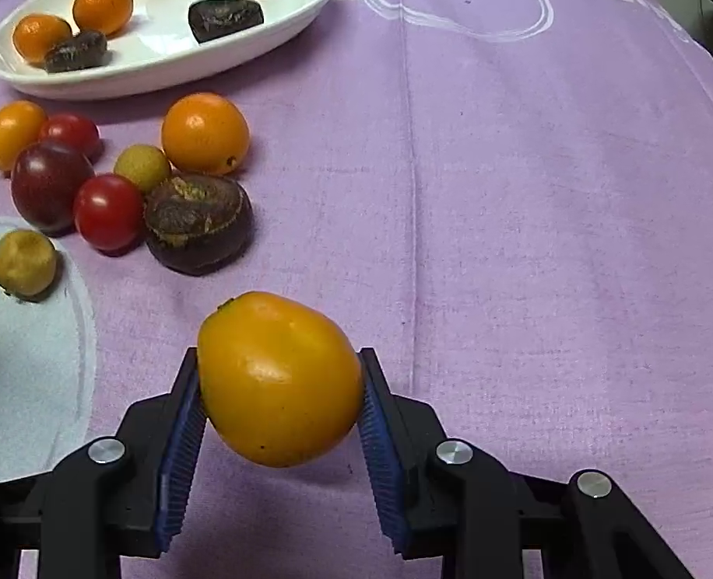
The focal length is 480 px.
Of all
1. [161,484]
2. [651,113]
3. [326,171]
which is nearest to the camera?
[161,484]

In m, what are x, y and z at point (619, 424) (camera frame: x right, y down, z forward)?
(0.089, 0.046, 0.138)

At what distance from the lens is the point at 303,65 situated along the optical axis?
0.255 metres

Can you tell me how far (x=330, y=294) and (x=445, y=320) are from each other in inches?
1.63

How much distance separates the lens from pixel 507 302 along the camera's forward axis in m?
0.166

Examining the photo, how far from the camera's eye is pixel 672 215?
192 millimetres

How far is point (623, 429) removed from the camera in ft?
0.450

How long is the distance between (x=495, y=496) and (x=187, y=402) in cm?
6.5

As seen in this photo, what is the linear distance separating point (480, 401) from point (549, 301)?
0.047 metres

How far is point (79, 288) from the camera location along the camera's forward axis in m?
0.164

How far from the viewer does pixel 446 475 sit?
7.9 cm

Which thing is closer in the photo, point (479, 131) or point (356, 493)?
point (356, 493)

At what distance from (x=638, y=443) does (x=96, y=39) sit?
0.337 m

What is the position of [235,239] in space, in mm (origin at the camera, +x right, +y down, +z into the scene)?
(-44, -18, 169)

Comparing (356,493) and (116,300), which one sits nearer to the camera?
(356,493)

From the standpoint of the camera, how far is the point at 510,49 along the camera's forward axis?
26.4cm

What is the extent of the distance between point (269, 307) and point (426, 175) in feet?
0.396

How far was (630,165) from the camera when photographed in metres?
0.208

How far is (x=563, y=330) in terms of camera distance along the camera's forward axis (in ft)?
0.522

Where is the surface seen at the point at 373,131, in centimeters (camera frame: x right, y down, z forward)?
(0.9, -7.4, 22.0)

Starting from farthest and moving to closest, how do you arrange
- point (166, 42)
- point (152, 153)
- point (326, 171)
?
point (166, 42)
point (326, 171)
point (152, 153)

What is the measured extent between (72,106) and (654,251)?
31.5 cm

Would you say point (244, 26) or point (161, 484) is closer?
point (161, 484)
